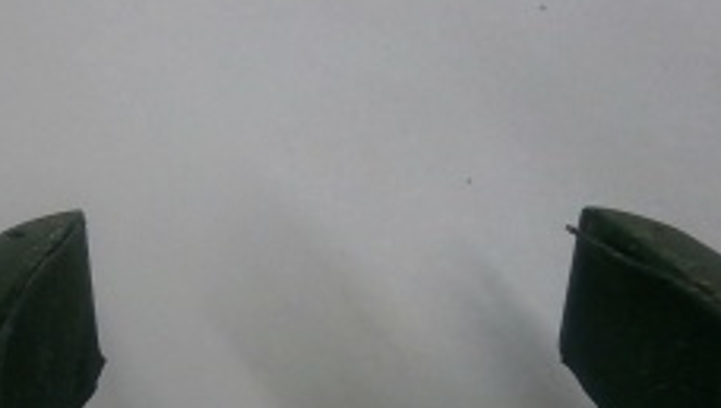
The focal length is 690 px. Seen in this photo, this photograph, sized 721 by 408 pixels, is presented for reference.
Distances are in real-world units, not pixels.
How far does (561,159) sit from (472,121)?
0.018 meters

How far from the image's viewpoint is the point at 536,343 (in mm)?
121

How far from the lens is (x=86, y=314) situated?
0.092 metres

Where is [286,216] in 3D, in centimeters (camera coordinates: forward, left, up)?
(13.5, 1.5, -0.3)

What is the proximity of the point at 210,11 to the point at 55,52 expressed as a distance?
3.9 centimetres

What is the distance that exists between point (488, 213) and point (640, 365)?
0.051 meters

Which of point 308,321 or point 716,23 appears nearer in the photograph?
point 308,321

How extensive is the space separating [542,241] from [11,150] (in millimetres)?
115

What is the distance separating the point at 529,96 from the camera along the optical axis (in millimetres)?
143

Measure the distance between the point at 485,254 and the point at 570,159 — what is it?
25mm

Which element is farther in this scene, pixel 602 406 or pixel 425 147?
pixel 425 147

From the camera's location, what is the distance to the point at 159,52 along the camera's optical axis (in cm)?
15.6

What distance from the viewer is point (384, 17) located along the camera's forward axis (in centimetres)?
15.4

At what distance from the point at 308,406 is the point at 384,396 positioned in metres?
0.013

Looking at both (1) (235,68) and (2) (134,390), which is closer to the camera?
(2) (134,390)

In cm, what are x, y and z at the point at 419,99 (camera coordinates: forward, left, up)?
(14.5, -1.1, 2.1)

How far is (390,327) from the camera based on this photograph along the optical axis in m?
0.124

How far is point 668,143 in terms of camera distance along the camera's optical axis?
0.135 metres

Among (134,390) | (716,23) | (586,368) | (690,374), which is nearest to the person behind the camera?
(690,374)

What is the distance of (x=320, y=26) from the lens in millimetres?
155

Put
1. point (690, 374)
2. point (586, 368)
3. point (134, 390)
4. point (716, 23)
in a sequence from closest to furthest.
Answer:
point (690, 374) → point (586, 368) → point (134, 390) → point (716, 23)

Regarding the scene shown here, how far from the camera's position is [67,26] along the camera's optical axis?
0.534 ft

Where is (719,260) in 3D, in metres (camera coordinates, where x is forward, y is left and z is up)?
(0.085, -0.042, -0.007)
